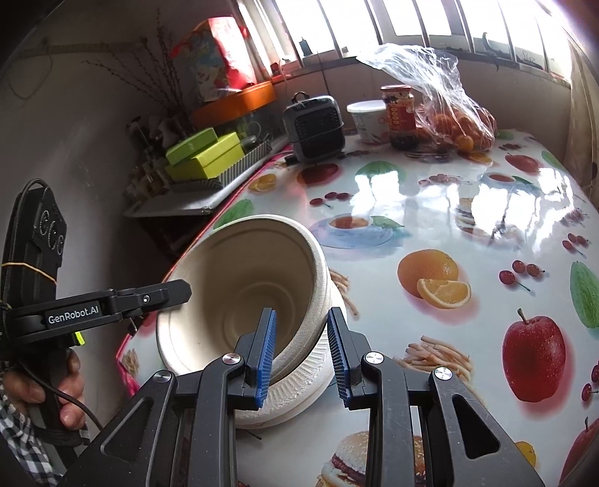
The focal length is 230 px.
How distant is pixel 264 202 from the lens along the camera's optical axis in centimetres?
40.6

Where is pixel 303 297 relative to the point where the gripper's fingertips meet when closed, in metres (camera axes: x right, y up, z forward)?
(0.002, 0.007, 0.028)

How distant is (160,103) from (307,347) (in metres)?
1.23

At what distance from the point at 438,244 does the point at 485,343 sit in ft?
0.40

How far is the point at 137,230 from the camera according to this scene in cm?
94.5

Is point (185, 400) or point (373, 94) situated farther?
point (373, 94)

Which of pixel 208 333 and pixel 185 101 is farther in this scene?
pixel 185 101

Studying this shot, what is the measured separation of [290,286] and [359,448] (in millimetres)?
138

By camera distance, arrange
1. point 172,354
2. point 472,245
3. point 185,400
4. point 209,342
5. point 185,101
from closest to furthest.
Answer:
point 185,400
point 172,354
point 209,342
point 472,245
point 185,101

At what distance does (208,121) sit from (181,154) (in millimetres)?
241

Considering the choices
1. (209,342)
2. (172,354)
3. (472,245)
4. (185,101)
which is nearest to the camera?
(172,354)

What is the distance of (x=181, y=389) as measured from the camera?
0.213 feet

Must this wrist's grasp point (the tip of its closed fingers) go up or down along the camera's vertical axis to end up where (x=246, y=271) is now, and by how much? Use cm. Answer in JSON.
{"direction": "up", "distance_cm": 2.2}

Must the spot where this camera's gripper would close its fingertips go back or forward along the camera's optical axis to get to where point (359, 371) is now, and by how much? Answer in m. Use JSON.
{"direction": "back", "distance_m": 0.055}

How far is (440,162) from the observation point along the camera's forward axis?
1.096ft

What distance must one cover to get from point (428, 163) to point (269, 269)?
34.9 cm

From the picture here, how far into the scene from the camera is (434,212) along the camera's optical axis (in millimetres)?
257

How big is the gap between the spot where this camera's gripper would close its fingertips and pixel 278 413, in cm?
7.5

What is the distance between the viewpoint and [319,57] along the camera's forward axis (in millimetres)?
538

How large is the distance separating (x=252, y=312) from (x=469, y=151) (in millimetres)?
477

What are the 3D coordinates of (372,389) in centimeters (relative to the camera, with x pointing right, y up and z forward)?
(2.5, -4.6, 6.7)

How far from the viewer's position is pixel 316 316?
11.1 centimetres

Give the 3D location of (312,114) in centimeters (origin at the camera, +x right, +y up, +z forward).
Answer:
(2.6, 27.0, 38.7)

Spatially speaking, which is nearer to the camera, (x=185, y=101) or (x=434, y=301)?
(x=434, y=301)

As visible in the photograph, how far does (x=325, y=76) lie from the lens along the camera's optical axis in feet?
1.90

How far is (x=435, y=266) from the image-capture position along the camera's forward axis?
0.20m

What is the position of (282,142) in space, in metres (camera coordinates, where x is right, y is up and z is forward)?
(-0.054, 0.371, 0.702)
